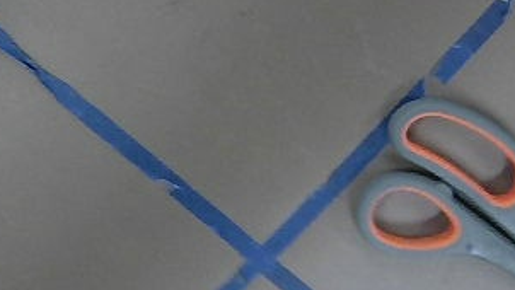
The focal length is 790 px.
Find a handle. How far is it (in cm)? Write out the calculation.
Position in the image: (509, 195)
Edge pixels: (447, 180), (486, 118)
Size in pixels = √((486 - 447)² + (180 - 118)²) = 73 px
Physical size ≈ 3.4 cm
Distance from the camera = focal length · physical size / size in pixels = 790 · 3.4 / 73 = 36.8 cm
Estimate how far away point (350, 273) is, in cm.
38.2
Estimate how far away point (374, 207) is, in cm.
37.5
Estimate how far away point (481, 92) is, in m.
0.36
